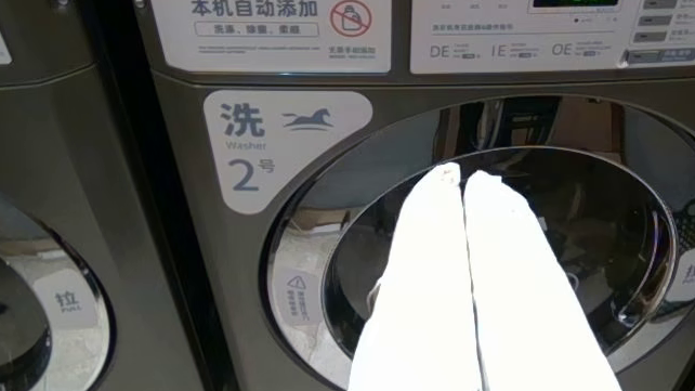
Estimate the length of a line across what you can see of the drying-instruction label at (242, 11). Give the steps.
True size ≈ 18.9 cm
Endpoints: (152, 9), (391, 15)
Size in the image = √((391 - 152)² + (15 - 9)²) = 239 px
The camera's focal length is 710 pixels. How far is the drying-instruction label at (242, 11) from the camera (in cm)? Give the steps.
Depth = focal length × true size / size in the image = 710 × 18.9 / 239 = 56.1 cm
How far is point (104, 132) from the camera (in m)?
0.67
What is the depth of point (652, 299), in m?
0.88
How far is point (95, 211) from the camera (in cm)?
72.6
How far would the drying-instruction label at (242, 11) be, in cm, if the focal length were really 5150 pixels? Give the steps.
Depth = focal length × true size / size in the image = 5150 × 18.9 / 239 = 407.3 cm
